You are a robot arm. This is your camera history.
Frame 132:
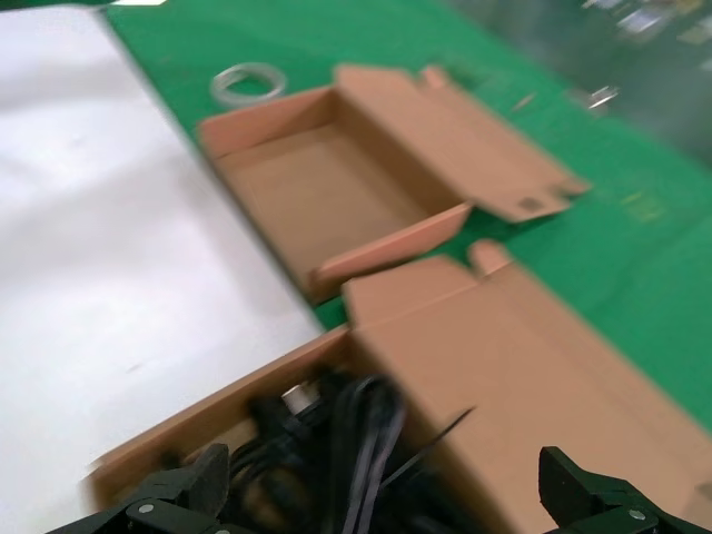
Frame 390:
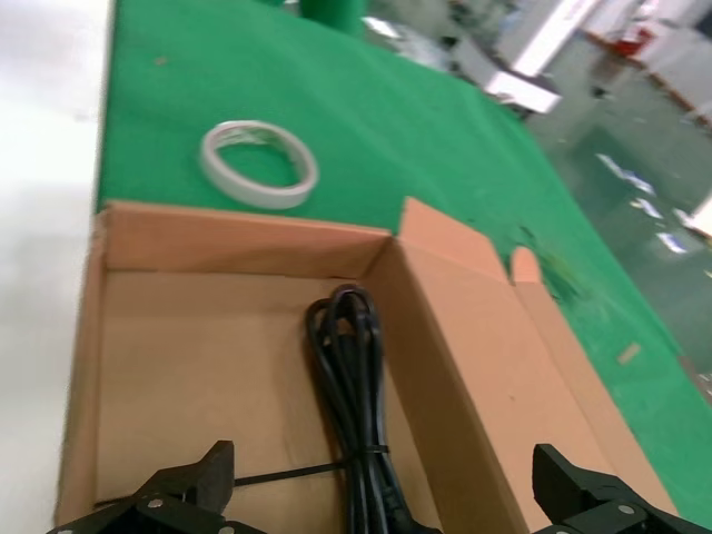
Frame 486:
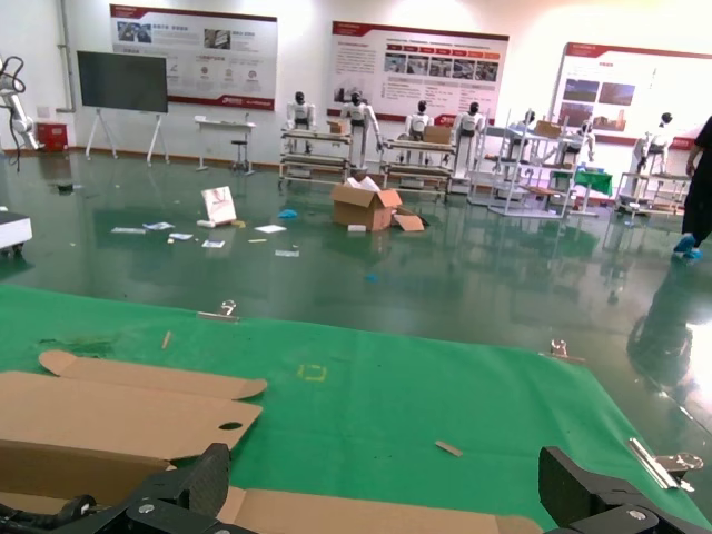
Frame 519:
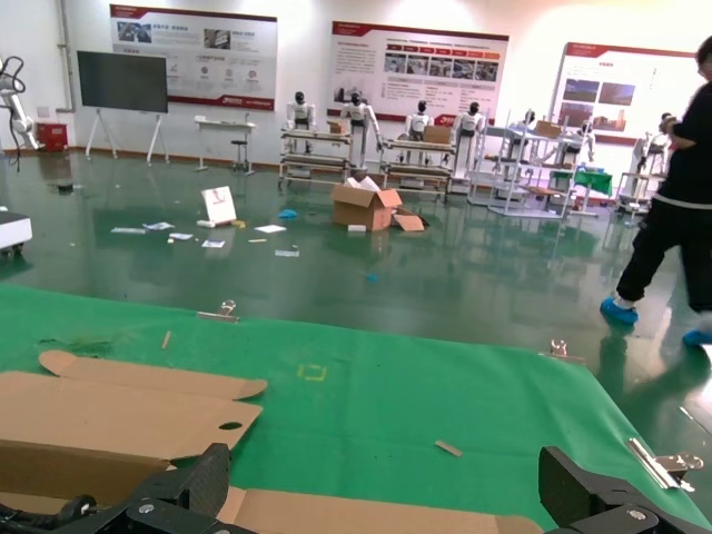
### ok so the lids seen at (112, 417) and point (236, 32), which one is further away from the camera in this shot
point (236, 32)

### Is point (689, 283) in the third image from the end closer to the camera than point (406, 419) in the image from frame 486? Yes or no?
no

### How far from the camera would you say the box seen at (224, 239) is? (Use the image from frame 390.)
~259 mm

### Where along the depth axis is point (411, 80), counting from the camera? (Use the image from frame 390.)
~633 mm

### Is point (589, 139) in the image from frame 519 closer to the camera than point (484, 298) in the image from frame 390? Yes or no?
no

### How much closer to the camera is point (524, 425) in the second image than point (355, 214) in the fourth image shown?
4088 mm

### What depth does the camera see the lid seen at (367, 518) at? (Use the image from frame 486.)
~397 mm

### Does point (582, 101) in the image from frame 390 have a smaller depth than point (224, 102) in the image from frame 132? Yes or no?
no

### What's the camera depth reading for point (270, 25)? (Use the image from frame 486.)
~5649 mm

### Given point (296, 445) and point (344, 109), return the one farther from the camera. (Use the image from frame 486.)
point (344, 109)

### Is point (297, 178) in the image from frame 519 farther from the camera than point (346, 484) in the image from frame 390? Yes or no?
yes

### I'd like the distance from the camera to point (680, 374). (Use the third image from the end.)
~468 mm

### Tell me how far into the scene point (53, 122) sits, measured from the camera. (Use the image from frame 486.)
~5901 mm

